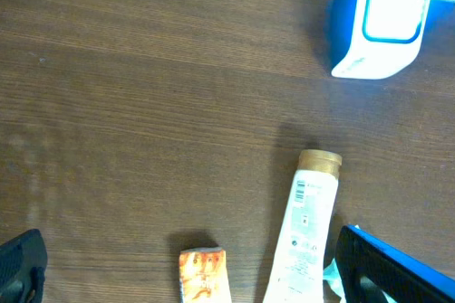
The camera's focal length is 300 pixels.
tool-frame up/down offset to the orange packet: down: 22.0 centimeters
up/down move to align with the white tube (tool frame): down: 22.4 centimeters
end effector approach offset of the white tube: 16.2 centimeters
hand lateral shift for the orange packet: right: 1.4 centimeters
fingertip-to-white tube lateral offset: right: 12.0 centimeters
